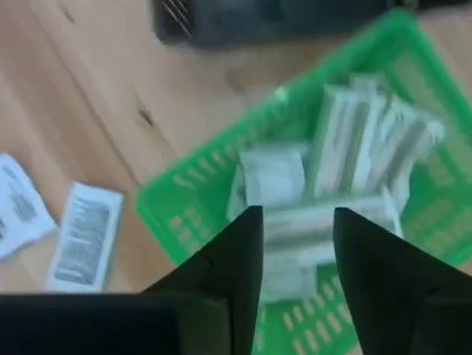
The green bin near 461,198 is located 13.4 cm from the end effector's fingertips.
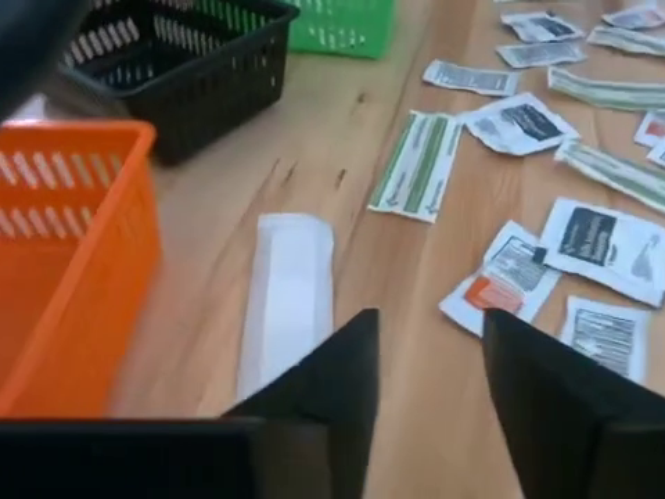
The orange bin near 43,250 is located 18.8 cm from the end effector's fingertips.
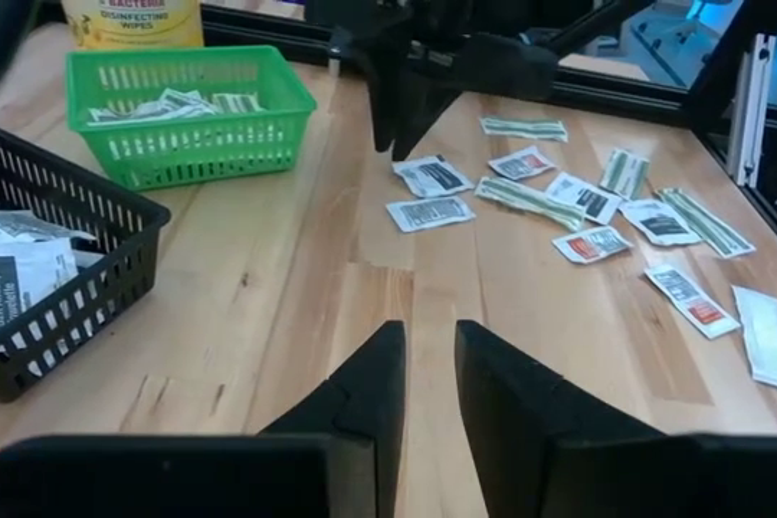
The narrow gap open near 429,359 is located 15.5 cm from the end effector's fingertips.
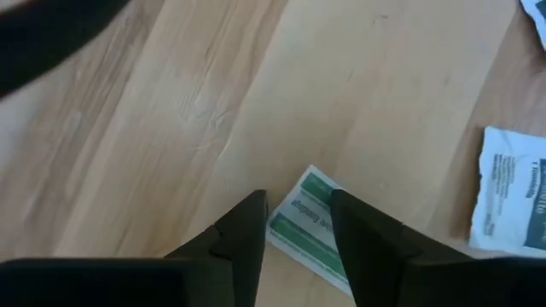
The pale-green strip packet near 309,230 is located 1.4 cm from the end effector's fingertips.
